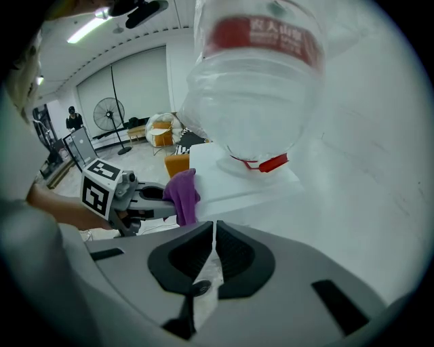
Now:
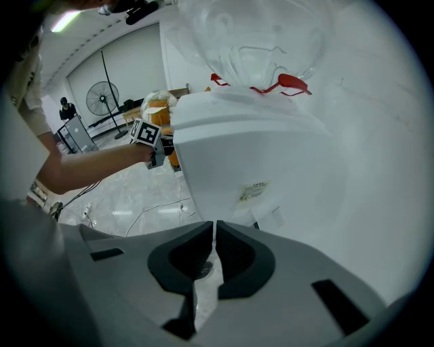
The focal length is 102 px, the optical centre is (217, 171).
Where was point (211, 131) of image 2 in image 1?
[215, 209]
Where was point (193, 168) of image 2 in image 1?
hidden
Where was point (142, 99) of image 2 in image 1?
[146, 119]
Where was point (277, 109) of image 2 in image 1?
[258, 181]
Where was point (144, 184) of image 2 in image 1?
hidden
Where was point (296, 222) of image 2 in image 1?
hidden
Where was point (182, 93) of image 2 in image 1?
hidden
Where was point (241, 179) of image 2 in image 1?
hidden
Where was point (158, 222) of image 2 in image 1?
hidden
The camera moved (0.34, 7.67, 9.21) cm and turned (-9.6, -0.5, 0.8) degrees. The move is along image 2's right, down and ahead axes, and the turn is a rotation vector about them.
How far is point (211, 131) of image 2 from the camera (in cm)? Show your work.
Match in image 1: (215, 209)
Lens distortion: small
Corrected for the turn = (215, 209) rotated by (9.6, 0.5, -0.8) degrees = (216, 191)
Disparity in y = 191 − 131 = 60 px
Pixels from centre = 191 − 171 = 20 px
Depth = (focal length × move down − pixels from centre × move ahead) ÷ disparity = (102 × 7.67 − 20 × 9.21) ÷ 60 = (782.34 − 184.2) ÷ 60 = 598.14 ÷ 60 = 10.0 cm
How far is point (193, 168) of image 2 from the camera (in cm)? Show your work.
Match in image 1: hidden, so can't triangulate
Depth by eye ≈ 11.4 cm
